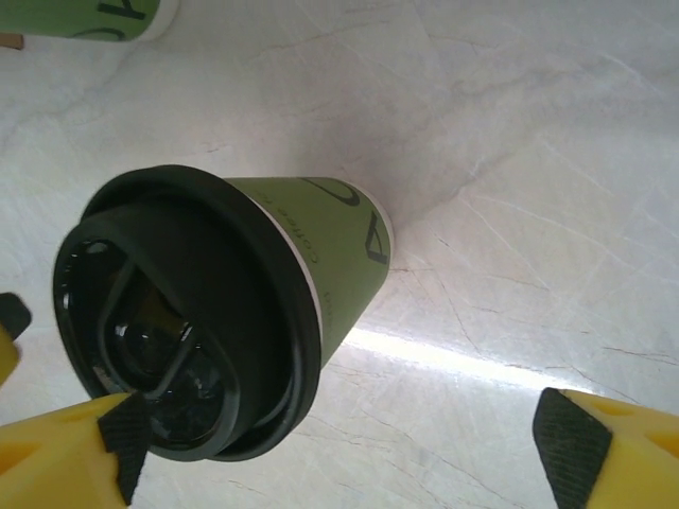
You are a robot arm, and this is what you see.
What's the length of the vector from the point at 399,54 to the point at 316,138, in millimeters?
54 mm.
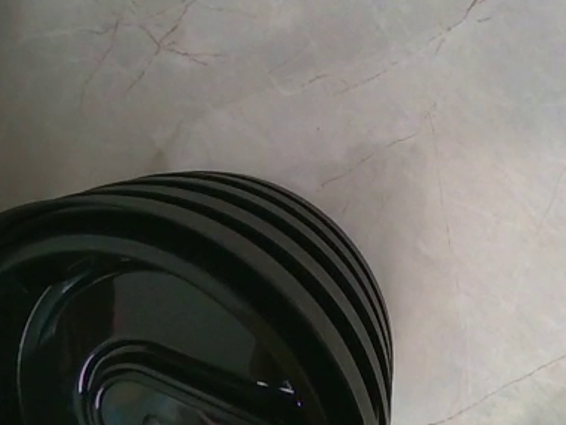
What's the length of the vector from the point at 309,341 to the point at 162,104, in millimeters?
100 mm.
